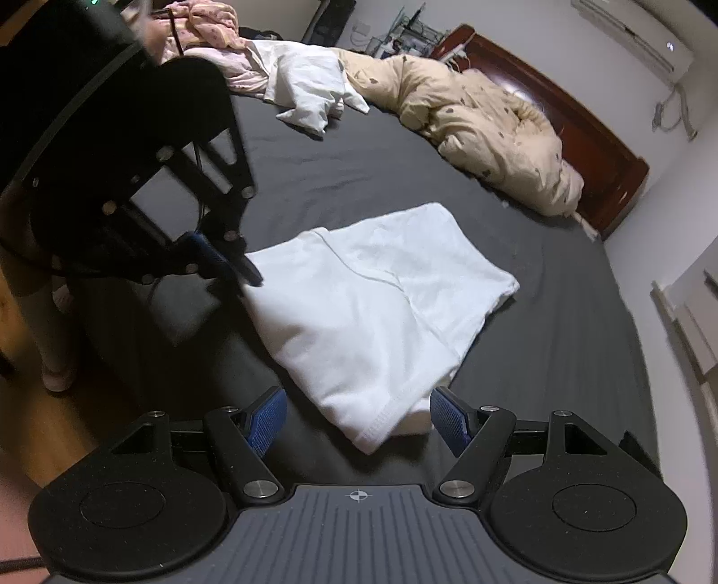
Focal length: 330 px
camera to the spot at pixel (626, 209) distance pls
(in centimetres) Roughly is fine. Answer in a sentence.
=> The spot at pixel (626, 209) lies at roughly 145 centimetres from the camera.
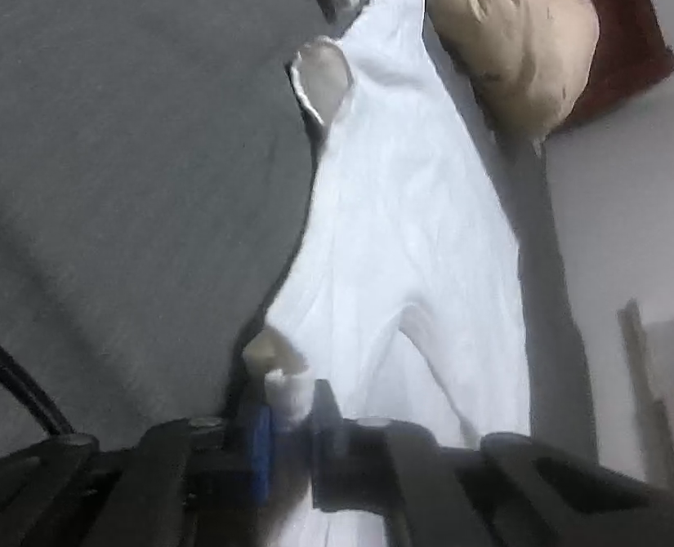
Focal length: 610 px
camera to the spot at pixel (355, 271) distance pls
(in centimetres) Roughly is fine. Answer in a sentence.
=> The spot at pixel (355, 271) lies at roughly 24 centimetres from the camera.
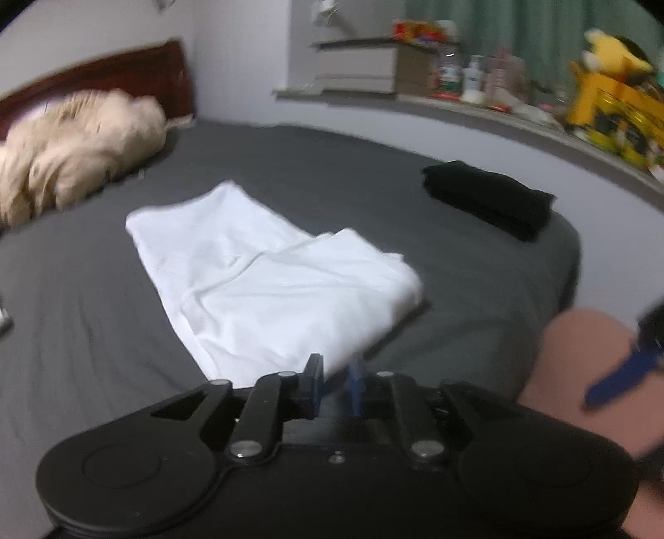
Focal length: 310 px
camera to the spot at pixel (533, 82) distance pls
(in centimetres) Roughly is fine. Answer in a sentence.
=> The spot at pixel (533, 82) lies at roughly 79 centimetres from the camera.
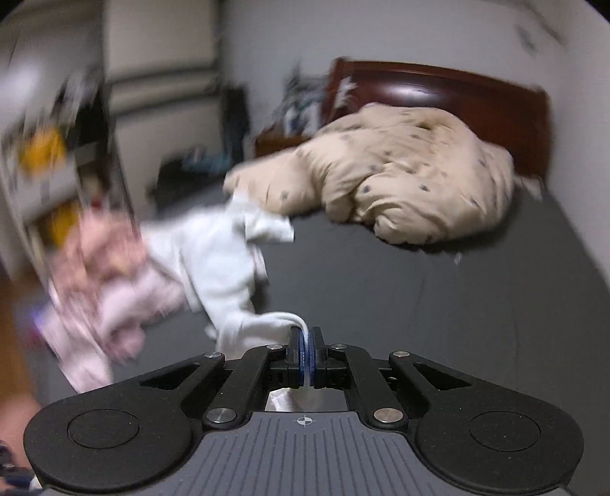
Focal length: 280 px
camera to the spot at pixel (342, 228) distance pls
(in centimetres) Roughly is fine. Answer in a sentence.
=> The spot at pixel (342, 228) lies at roughly 78 centimetres from the camera.
